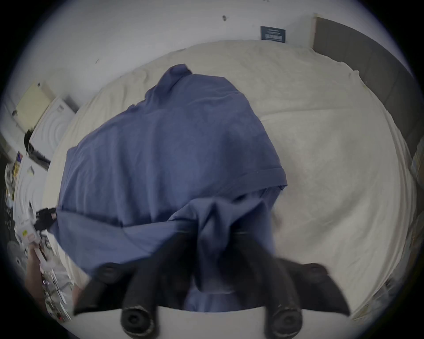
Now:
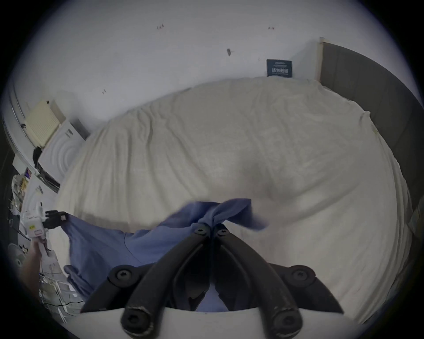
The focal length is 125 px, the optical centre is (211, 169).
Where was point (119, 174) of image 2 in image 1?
[113, 111]
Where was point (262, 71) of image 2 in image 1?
[256, 35]
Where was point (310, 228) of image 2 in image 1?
[318, 123]
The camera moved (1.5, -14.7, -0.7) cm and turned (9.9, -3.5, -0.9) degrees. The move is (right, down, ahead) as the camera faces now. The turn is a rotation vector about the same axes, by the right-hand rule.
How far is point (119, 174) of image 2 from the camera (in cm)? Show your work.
In image 1: (113, 111)
Lens distortion: too large to triangulate
Depth ≈ 33.2 cm
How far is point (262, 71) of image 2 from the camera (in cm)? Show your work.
In image 1: (256, 35)
Lens distortion: too large to triangulate
Depth ≈ 58.3 cm
